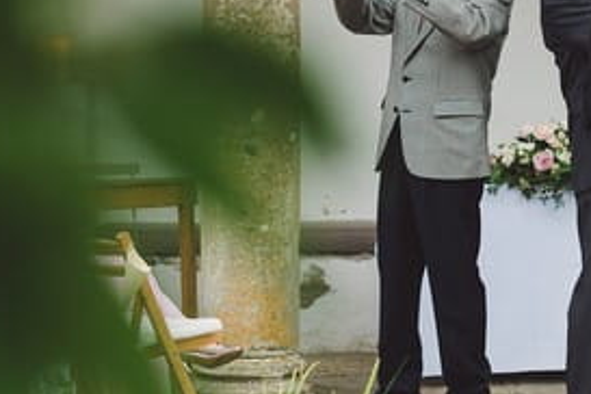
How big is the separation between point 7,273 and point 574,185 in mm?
9375

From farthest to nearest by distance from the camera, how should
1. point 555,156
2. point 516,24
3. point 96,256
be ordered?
1. point 516,24
2. point 555,156
3. point 96,256

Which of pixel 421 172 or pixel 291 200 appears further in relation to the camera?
pixel 421 172

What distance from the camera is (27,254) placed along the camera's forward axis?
1.09 metres

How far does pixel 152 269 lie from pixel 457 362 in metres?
9.68

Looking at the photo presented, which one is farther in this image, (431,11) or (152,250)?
(431,11)

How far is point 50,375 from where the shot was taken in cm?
115

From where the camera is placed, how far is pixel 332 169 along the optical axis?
1.20m

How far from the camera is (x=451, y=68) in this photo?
10.5 meters

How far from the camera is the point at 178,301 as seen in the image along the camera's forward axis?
2037 mm

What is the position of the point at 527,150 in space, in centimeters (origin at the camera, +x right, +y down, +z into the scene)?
(87, -17, 1331)

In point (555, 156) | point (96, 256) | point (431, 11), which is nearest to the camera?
point (96, 256)

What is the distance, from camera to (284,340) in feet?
33.5

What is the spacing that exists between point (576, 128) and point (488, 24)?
16.0 inches

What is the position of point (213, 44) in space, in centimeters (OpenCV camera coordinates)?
(-3, -5, 120)

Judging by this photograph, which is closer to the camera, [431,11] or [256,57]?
[256,57]

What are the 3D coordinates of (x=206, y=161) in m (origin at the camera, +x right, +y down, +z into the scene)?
(-0.03, -0.01, 1.21)

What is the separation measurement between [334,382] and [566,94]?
10.8 ft

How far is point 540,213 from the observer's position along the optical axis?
1322 cm

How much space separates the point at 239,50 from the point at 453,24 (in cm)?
886

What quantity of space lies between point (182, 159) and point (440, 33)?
368 inches

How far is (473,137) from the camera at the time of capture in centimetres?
1052

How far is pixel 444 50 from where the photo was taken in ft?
34.5
